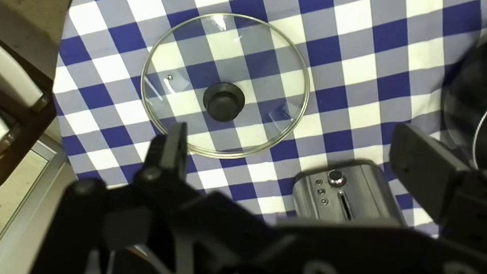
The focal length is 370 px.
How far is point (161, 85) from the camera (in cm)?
56.4
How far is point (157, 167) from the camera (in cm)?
11.8
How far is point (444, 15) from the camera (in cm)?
47.9
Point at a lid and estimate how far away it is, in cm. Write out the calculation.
Location: (224, 77)
Edge pixels: (143, 71), (307, 100)
Apparent size = sqrt((307 - 143)^2 + (100 - 71)^2) = 167 px
Physical size ≈ 24.8 cm
Depth = focal length * physical size / apparent size = 370 * 24.8 / 167 = 54.9 cm
